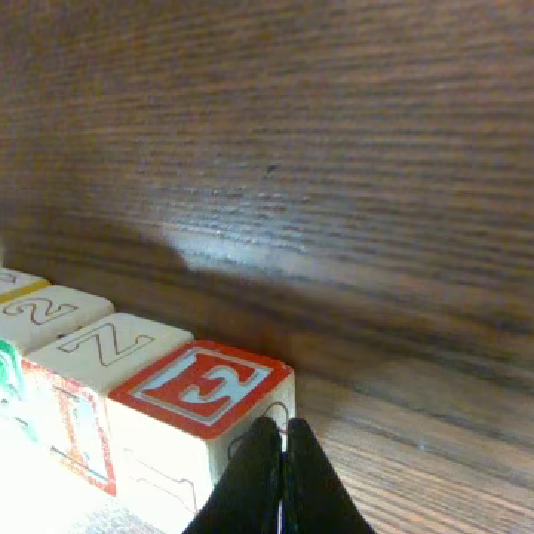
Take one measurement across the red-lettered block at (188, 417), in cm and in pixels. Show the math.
True span ≈ 4.2 cm
Edge pixels: (119, 485), (254, 354)
Apparent span = √((254 - 119)² + (485 - 354)²) = 188 px
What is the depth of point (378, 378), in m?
0.098
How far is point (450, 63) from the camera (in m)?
0.074
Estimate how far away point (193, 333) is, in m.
0.124
